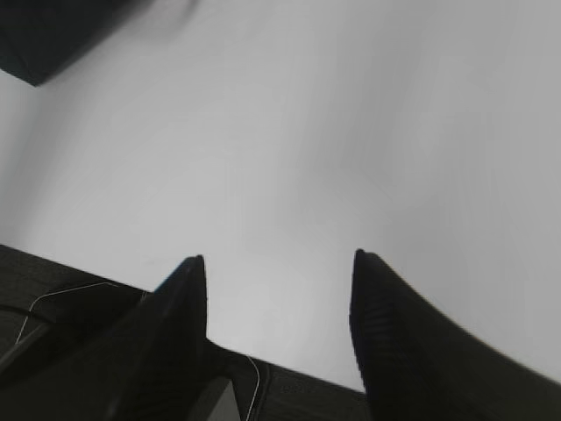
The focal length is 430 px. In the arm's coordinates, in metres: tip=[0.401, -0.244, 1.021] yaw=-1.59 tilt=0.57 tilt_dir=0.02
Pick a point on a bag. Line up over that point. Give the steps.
Bag: pixel (44, 36)
Where the gripper would land: (279, 265)
Offset right in the image: about -0.191 m
Offset up in the image: about 0.187 m
Image right, in the arm's axes = (cos(yaw), sin(yaw)) = (cos(-1.59), sin(-1.59)) = (-0.019, -1.000)
Image up, in the arm's axes = (-sin(yaw), cos(yaw)) = (1.000, -0.019)
Move = offset right * image right + offset up * image up = -0.191 * (-0.019, -1.000) + 0.187 * (1.000, -0.019) = (0.191, 0.187) m
Goal = tip + move = (0.401, -0.244) + (0.191, 0.187) = (0.592, -0.057) m
Length of the move = sqrt(0.191^2 + 0.187^2) = 0.267 m
Lined up to begin with (within 0.02 m)? 0.267 >= 0.02, so no
